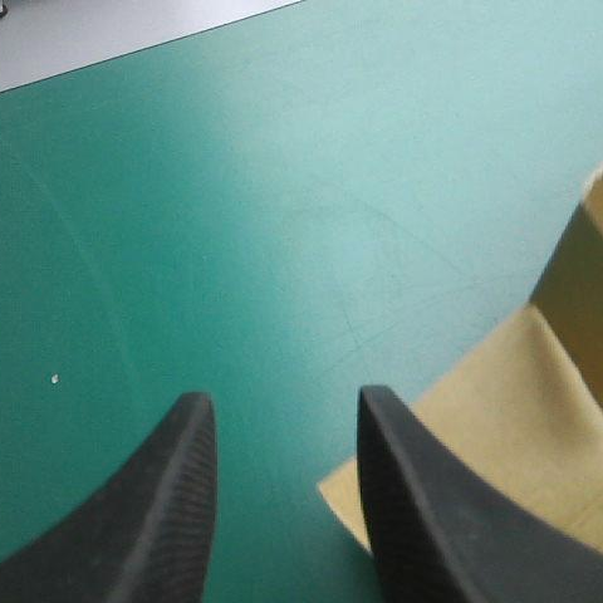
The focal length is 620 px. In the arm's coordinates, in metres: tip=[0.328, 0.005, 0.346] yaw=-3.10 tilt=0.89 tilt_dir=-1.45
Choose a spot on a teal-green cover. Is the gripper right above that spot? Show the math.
Teal-green cover: at (196, 189)
Spot straight below the gripper: (331, 562)
Error right in the picture ~ -0.090 m
Error up in the picture ~ 0.275 m
Picture right, in the arm's axes = (cos(yaw), sin(yaw)) = (cos(-3.10), sin(-3.10)) = (-0.999, -0.042)
Picture up, in the arm's axes = (-sin(yaw), cos(yaw)) = (0.042, -0.999)
Move = error right * picture right + error up * picture up = -0.090 * (-0.999, -0.042) + 0.275 * (0.042, -0.999) = (0.101, -0.271) m
Target = tip + move = (0.328, 0.005) + (0.101, -0.271) = (0.429, -0.266) m
Length of the move = sqrt(0.101**2 + (-0.271)**2) = 0.289 m
Lined up (within 0.02 m)? 0.289 >= 0.02, so no
